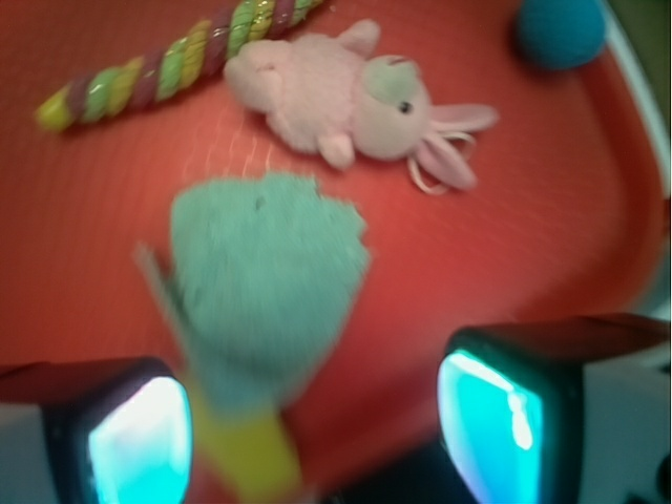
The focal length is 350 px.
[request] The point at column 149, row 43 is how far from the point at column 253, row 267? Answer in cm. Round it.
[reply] roughly 11 cm
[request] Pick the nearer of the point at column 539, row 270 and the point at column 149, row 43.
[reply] the point at column 149, row 43
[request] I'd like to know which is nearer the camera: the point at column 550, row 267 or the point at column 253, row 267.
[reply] the point at column 253, row 267
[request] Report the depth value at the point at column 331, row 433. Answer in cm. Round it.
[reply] roughly 16 cm
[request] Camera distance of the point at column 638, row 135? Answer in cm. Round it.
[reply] roughly 15 cm
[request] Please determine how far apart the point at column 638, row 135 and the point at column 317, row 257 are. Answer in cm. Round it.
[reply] roughly 17 cm
